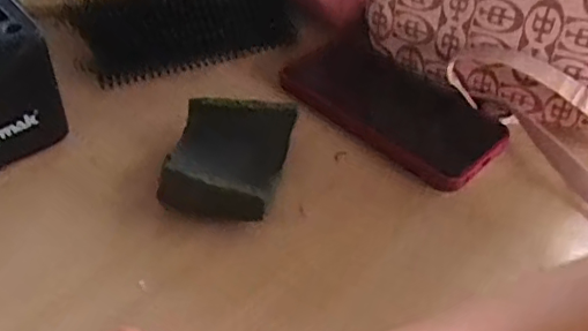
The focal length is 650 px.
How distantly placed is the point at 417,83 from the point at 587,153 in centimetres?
13.2

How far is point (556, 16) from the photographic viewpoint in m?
0.431

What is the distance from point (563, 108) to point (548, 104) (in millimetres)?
11

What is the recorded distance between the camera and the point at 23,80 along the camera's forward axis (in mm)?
398

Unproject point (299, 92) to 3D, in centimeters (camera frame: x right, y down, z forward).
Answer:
(0.4, -5.5, 49.1)

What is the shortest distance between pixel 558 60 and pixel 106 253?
32.3 cm

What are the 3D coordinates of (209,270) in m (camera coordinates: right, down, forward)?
(-0.050, 0.063, 0.386)

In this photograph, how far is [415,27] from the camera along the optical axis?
486 mm

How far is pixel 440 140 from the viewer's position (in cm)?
50.5

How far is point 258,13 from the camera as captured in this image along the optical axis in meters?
0.590

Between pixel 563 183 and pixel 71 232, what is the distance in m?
0.321

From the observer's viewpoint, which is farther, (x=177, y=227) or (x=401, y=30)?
(x=401, y=30)

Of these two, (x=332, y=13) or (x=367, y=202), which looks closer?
(x=367, y=202)

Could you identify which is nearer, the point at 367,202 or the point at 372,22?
the point at 367,202

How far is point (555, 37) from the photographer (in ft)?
1.442

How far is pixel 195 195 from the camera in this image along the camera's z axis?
0.389m

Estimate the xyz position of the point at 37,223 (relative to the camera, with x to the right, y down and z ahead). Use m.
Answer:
(-0.157, 0.035, 0.395)

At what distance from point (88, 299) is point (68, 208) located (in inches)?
2.81

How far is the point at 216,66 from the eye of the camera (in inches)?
20.49

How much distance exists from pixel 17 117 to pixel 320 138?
7.88 inches

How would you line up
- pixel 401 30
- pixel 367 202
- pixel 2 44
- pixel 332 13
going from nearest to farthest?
pixel 2 44
pixel 367 202
pixel 401 30
pixel 332 13

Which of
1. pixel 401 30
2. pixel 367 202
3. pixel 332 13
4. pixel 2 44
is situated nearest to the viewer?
pixel 2 44

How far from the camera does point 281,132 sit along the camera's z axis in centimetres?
43.1
